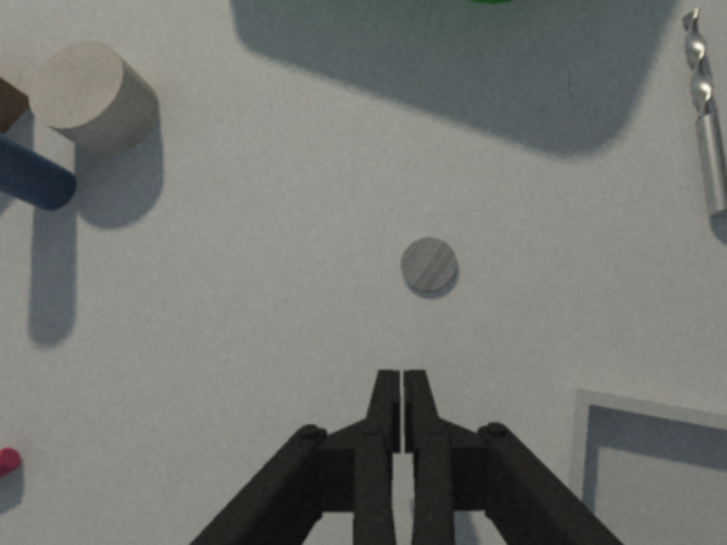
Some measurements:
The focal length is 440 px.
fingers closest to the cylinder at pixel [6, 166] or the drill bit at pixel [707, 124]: the drill bit
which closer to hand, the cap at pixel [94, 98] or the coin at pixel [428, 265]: the coin
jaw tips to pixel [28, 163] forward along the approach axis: 5.7 cm
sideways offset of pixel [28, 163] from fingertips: 16.2 cm left
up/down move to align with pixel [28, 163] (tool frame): 7.9 cm up
